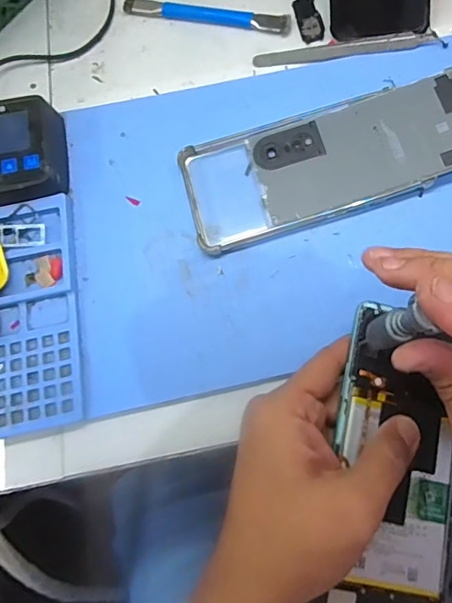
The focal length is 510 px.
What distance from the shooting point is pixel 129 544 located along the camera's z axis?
56.1cm

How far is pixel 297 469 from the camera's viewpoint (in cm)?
25.8

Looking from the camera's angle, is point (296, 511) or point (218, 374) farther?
point (218, 374)

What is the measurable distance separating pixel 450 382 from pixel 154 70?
1.053 feet

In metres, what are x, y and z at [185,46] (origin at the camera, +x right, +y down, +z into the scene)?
(-0.033, -0.208, 0.393)

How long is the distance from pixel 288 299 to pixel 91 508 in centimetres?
45.1

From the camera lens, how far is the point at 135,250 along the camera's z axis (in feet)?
1.191

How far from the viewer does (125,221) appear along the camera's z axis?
14.46 inches

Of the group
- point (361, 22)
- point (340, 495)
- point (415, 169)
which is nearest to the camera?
point (340, 495)

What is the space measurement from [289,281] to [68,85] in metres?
0.240

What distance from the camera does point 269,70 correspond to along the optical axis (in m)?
0.376

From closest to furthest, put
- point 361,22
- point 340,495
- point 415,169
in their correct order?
point 340,495, point 415,169, point 361,22

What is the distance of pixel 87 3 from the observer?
41.6 centimetres

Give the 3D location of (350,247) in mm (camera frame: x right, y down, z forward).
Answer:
(85, -37, 335)

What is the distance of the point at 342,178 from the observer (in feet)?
1.105

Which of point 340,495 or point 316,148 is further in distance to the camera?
point 316,148

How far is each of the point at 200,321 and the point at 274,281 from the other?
0.180ft

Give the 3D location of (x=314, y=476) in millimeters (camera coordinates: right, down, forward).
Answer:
(44, 81, 259)

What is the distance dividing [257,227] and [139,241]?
8.3 cm

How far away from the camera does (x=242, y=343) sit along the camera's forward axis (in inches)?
13.39

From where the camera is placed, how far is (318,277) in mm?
339

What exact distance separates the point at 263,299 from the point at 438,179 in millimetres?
147

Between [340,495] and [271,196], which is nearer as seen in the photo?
[340,495]
